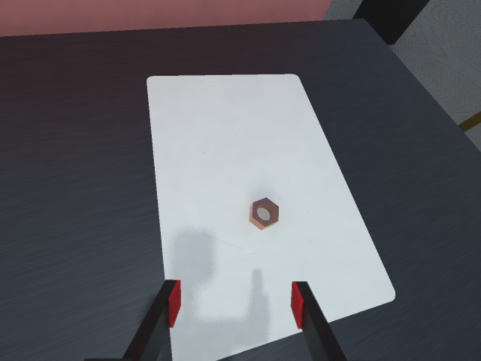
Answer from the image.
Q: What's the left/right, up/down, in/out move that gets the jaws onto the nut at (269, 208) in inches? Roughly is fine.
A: right by 2 / up by 0 / forward by 6
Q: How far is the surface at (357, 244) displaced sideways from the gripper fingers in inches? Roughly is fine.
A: right by 6
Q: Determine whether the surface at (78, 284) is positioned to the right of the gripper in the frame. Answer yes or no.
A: No
